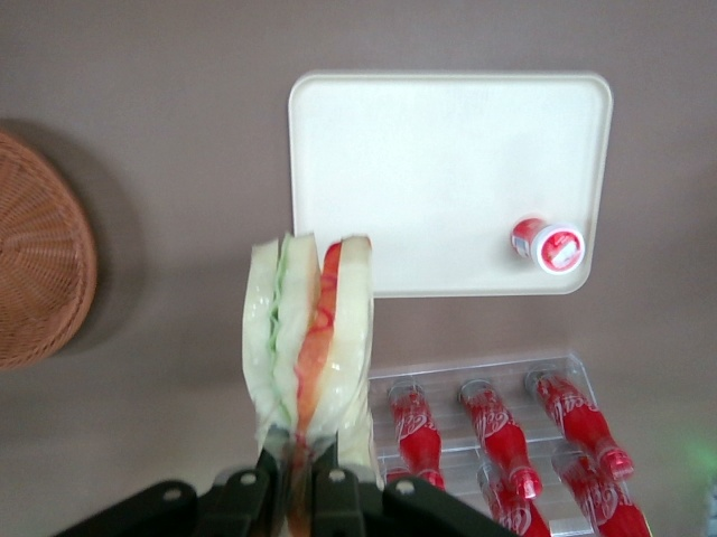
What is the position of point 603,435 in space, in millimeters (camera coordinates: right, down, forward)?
(274, 184, 489)

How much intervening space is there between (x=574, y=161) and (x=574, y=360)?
276 millimetres

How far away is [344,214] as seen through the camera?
54.1 centimetres

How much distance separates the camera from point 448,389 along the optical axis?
2.020 ft

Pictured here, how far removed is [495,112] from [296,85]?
23.7cm

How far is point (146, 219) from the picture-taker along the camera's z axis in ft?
1.752

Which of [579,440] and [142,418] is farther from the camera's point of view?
[142,418]

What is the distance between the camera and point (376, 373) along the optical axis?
0.605 metres

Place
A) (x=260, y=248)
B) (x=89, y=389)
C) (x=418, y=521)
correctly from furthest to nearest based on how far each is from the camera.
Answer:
(x=89, y=389) > (x=260, y=248) > (x=418, y=521)

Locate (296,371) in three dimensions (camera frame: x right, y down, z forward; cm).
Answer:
(-2.1, 3.1, 13.7)

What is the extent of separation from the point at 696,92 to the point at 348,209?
0.441 m

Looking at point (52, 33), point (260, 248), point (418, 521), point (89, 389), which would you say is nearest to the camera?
point (418, 521)

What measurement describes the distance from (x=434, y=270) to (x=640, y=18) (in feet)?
1.222

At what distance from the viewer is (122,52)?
48.3 cm

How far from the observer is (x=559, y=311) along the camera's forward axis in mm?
592

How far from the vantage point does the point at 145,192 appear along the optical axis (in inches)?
20.68

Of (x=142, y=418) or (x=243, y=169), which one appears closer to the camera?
(x=243, y=169)

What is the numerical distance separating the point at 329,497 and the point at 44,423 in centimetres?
68.4

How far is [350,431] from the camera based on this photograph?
138 millimetres

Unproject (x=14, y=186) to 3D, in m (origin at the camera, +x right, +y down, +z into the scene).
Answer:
(-0.403, -0.102, 0.501)

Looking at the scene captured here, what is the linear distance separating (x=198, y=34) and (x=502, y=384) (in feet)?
1.930

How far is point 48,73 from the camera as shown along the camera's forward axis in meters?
0.486

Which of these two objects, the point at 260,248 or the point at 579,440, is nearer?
the point at 260,248
